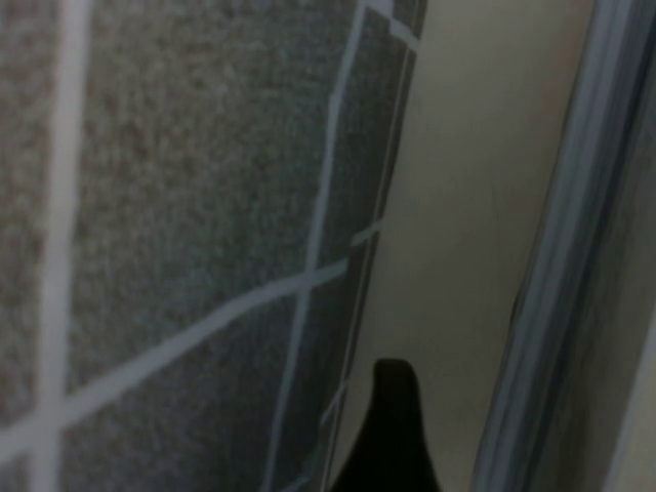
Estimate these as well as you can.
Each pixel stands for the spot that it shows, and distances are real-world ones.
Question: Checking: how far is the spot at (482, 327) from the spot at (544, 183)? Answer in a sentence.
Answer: A string stretched from the spot at (482, 327) to the spot at (544, 183) would measure 3.6 cm.

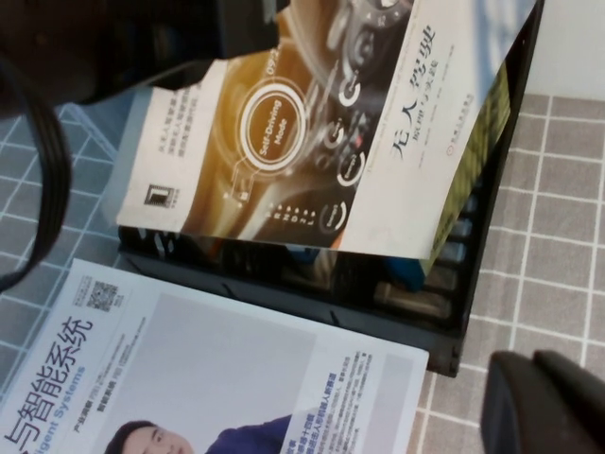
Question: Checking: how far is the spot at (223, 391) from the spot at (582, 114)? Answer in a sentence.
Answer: A string stretched from the spot at (223, 391) to the spot at (582, 114) would measure 38.3 cm.

